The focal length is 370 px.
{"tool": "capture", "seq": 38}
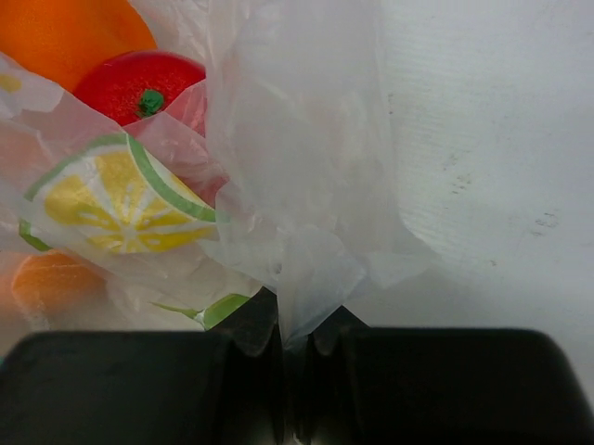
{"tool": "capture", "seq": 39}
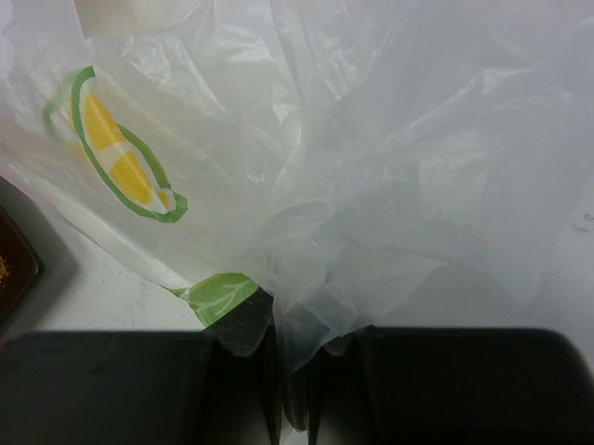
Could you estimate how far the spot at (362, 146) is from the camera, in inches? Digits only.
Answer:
5.7
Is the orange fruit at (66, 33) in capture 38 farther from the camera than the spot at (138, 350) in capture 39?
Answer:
Yep
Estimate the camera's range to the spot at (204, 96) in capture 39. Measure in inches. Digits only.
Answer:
6.3
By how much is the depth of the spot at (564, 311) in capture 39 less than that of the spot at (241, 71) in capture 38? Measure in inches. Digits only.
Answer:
2.7
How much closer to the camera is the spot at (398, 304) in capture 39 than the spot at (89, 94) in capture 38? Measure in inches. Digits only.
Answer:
1.6
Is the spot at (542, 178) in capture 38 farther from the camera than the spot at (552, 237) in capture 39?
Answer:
Yep
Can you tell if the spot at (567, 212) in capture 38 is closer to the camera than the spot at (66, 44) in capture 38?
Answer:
Yep
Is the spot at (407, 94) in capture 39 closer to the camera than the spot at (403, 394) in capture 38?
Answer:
Nope
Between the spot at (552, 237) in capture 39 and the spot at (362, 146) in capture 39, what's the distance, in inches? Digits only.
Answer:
3.0
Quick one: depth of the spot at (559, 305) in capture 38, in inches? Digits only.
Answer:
5.5
